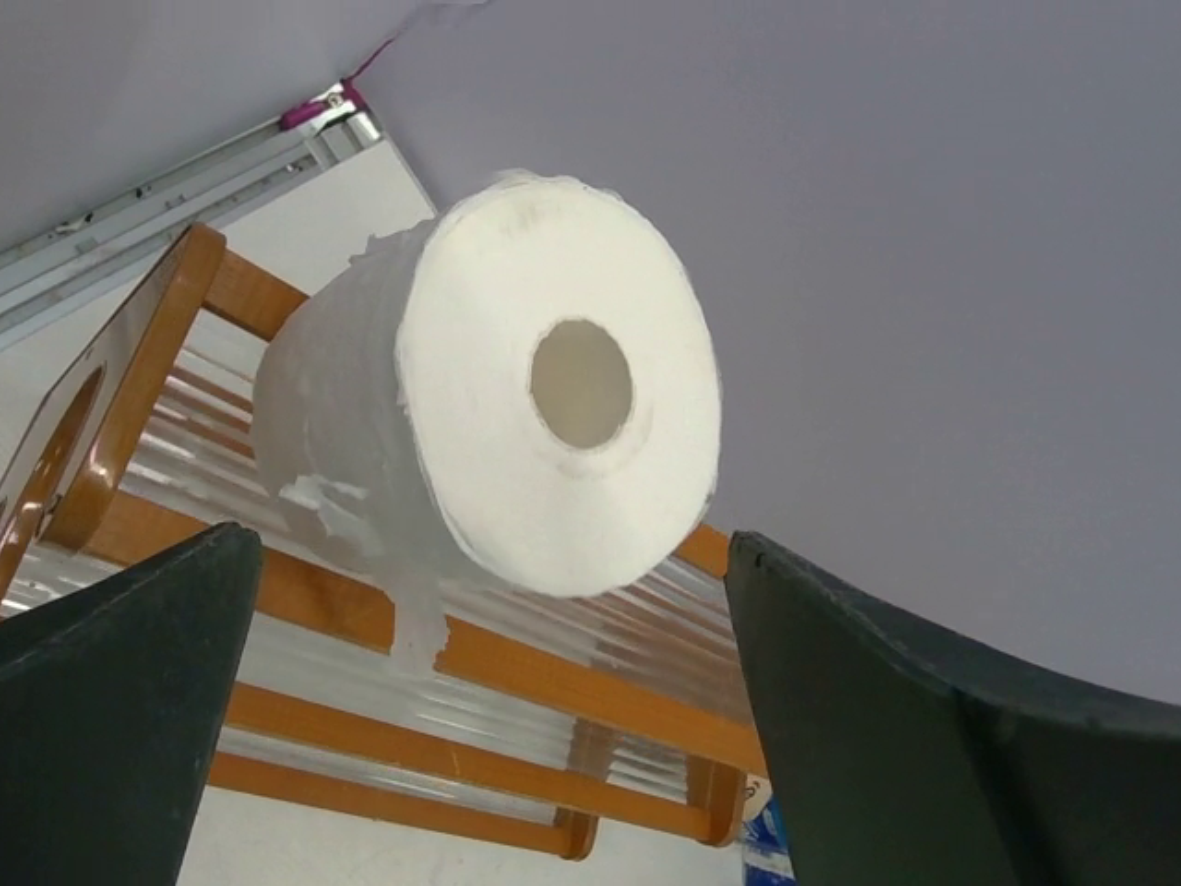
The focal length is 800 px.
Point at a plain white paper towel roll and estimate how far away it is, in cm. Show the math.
Pixel: (489, 386)
Edges: (402, 232), (579, 596)
Apparent size = sqrt((579 - 402)^2 + (596 - 232)^2) = 405 px
True size: about 10.1 cm
Distance from the camera = focal length * true size / apparent size = 800 * 10.1 / 405 = 20.0 cm
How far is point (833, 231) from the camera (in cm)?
49.0
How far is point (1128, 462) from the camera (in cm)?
46.5
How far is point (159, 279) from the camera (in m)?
0.259
